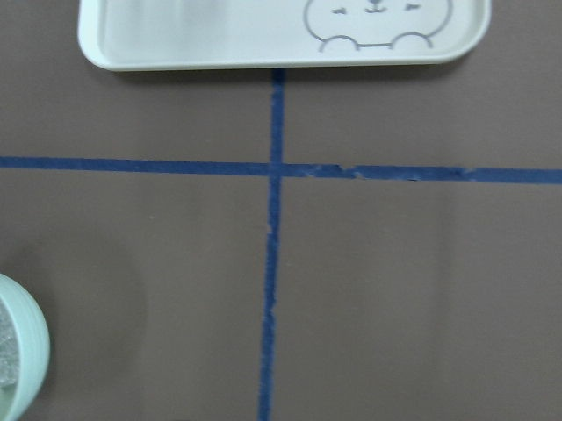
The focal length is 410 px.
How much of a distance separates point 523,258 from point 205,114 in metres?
0.252

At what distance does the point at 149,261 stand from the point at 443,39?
273 millimetres

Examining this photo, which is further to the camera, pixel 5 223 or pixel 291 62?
pixel 5 223

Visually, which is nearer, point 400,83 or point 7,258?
point 400,83

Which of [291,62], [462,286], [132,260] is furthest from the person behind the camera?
[132,260]

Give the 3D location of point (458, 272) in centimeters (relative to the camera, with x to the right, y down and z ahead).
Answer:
(12.0, 4.3, 27.6)

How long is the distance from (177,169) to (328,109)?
0.417 ft

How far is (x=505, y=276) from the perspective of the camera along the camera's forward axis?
27.0cm

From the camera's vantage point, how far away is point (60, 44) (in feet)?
1.166

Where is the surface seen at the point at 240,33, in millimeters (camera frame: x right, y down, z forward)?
(-33, -137, 316)

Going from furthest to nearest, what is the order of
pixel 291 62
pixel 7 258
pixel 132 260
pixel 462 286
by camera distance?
pixel 7 258, pixel 132 260, pixel 291 62, pixel 462 286

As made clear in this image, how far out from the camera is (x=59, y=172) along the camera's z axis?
1.136 ft

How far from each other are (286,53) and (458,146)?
0.142 meters

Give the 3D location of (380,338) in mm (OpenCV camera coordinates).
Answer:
(69, 90, 284)

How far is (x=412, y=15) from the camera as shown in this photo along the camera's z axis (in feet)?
0.946

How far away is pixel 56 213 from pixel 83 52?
0.136 m

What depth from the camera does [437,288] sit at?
0.278 meters

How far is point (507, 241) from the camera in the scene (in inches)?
10.66

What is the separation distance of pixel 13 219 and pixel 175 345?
7.21 inches

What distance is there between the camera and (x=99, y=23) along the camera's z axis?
33.6cm

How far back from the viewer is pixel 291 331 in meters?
0.297

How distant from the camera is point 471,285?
27.4 centimetres

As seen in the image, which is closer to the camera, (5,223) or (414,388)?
(414,388)
